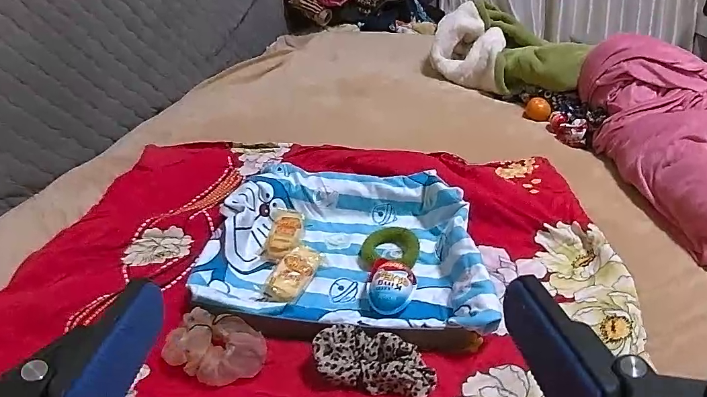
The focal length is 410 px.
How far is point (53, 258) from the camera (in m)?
0.467
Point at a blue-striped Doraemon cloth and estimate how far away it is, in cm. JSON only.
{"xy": [341, 207], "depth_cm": 59.3}
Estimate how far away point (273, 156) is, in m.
0.756
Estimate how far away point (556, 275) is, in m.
0.463
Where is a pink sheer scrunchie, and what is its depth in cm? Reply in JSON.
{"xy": [192, 347], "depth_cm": 35.3}
